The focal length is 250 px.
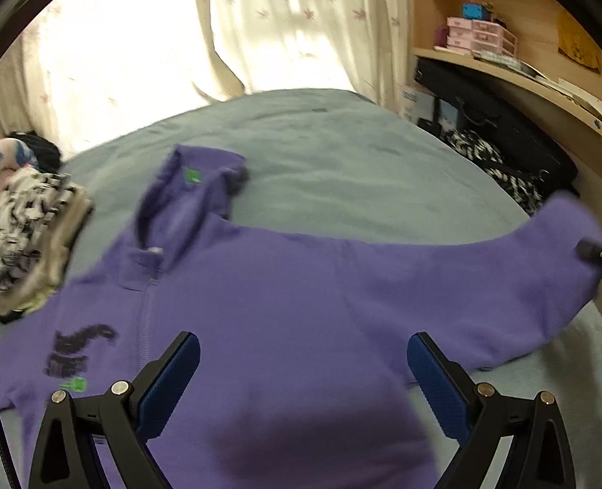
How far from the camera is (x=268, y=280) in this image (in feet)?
0.88

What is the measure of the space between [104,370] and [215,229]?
0.747 feet

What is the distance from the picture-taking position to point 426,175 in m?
0.43

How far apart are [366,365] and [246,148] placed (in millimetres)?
502

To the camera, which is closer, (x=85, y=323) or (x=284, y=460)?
(x=284, y=460)

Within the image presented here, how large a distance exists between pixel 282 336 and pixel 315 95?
3.001 feet

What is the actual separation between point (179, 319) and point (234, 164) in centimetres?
27.4

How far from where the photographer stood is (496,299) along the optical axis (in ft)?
0.76

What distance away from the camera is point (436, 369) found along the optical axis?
75 millimetres

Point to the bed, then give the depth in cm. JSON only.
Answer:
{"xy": [344, 149], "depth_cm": 50.9}

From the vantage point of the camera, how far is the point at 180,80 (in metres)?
0.85

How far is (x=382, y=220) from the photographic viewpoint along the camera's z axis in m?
0.35

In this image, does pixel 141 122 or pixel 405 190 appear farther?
pixel 141 122

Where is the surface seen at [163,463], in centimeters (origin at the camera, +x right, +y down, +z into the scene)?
(-11.9, 18.3, 13.1)

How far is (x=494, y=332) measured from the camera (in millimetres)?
195

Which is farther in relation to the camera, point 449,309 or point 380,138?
point 380,138

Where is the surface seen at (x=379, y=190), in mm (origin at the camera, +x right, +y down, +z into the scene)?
(130, -91, 401)

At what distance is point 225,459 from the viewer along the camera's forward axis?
0.14 meters
